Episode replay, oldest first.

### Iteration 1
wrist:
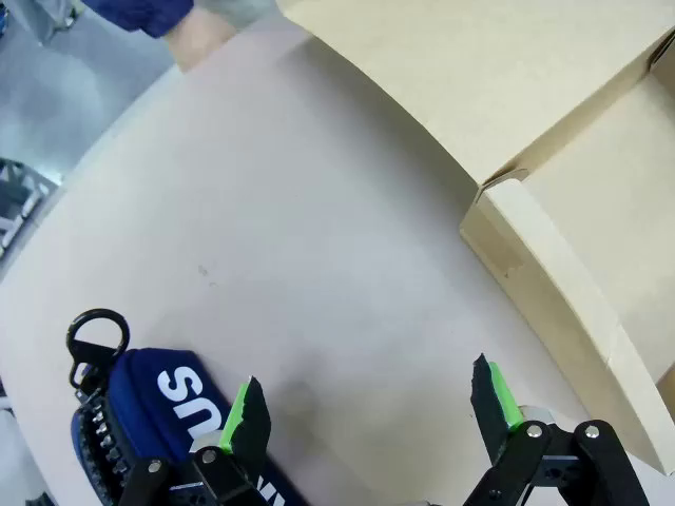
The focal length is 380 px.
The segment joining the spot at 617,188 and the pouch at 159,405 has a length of 13.0 inches.
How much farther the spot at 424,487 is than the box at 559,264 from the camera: 2.8 inches.
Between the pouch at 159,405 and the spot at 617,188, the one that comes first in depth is the pouch at 159,405.

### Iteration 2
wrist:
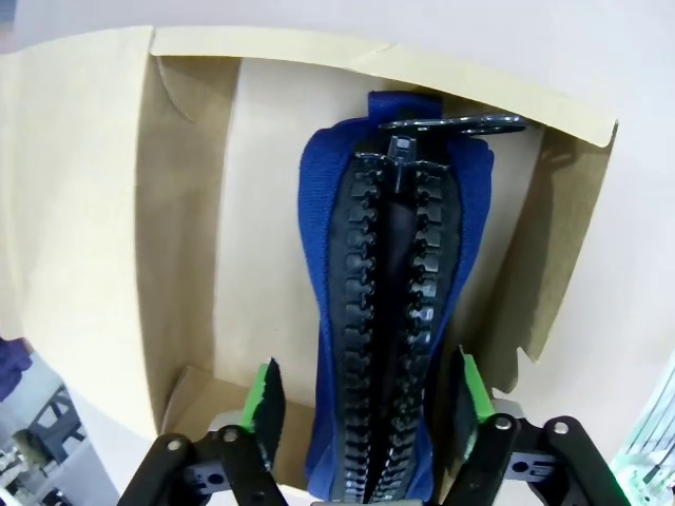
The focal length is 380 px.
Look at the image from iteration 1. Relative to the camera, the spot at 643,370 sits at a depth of 5.2 inches.

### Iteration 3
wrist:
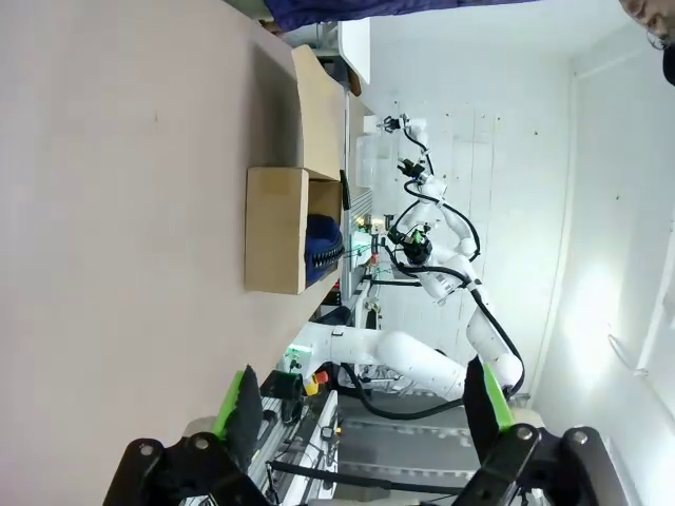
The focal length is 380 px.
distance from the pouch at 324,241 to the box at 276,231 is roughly 3.2 inches

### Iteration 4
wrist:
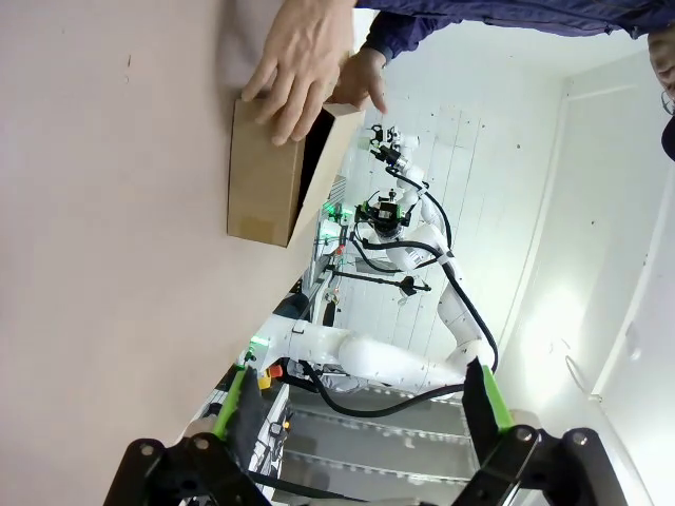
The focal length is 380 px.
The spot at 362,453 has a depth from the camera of 128.5 inches.
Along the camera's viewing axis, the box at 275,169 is 17.4 inches out.
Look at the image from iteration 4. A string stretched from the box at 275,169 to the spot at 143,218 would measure 7.2 inches.
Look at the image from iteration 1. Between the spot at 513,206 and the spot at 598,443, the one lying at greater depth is the spot at 513,206.
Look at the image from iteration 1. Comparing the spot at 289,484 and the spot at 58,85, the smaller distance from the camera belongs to the spot at 289,484.
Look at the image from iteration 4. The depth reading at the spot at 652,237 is 63.0 inches.
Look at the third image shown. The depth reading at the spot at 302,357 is 43.2 inches.
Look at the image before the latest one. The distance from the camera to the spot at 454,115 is 123.9 inches.
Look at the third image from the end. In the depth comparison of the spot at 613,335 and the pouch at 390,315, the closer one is the pouch at 390,315.
